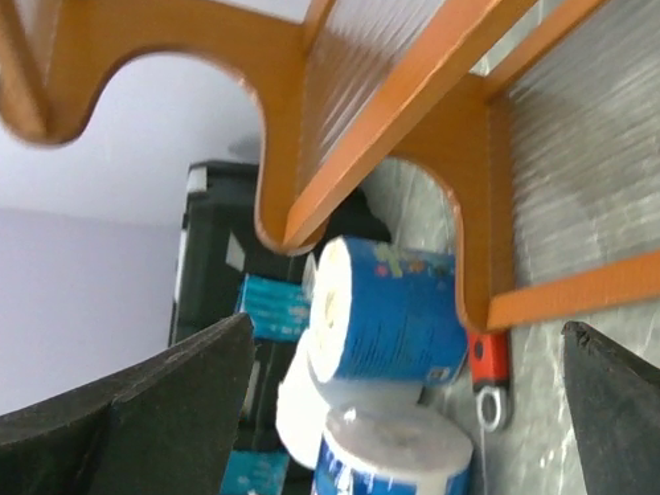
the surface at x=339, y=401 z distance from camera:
47.3 centimetres
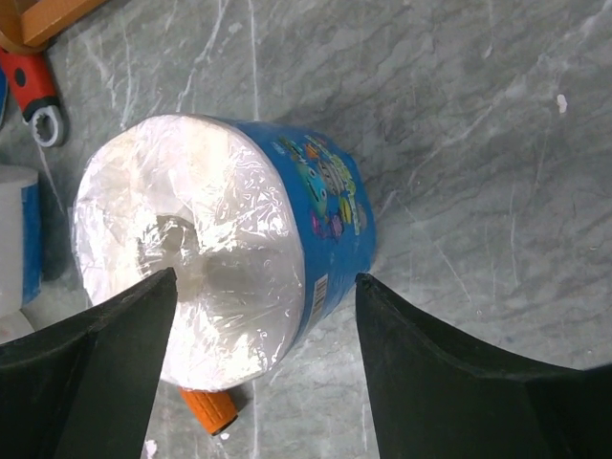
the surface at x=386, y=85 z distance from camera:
21.7 centimetres
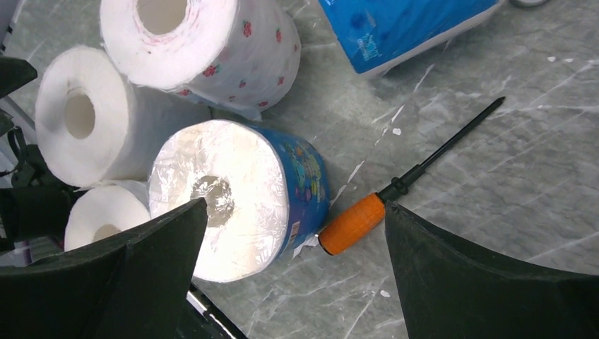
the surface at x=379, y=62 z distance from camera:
20.4 centimetres
